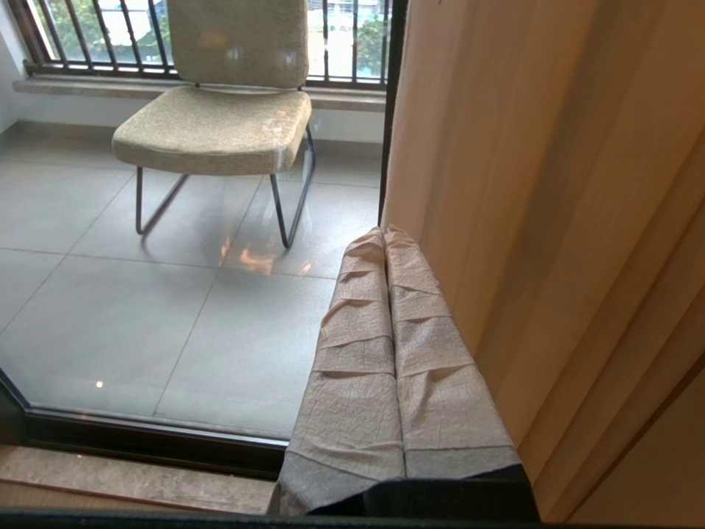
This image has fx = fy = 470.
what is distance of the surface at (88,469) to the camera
Around 116.4 cm.
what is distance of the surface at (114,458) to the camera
Around 119.3 cm.
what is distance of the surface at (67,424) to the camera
Around 116.8 cm.
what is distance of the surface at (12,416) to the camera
Around 116.2 cm.
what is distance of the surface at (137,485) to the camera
Around 114.0 cm.
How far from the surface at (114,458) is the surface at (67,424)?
Estimated: 14.6 cm.
